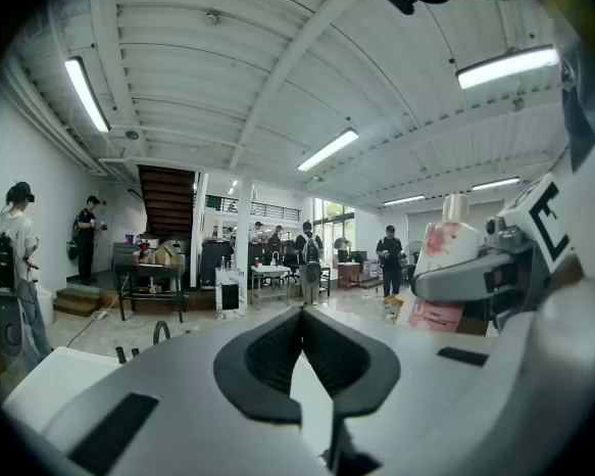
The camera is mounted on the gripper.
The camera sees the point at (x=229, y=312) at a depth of 2.35 m.
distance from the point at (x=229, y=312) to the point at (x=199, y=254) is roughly 1.60 m
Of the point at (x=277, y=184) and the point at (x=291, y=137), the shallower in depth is the point at (x=291, y=137).
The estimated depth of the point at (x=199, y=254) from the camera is 3.17 m.
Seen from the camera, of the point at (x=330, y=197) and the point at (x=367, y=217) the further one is the point at (x=367, y=217).
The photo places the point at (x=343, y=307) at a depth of 3.00 m.
